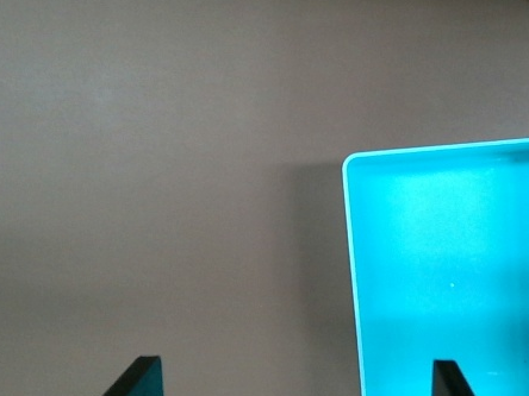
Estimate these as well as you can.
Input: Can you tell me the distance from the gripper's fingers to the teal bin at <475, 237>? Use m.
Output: 0.40 m.
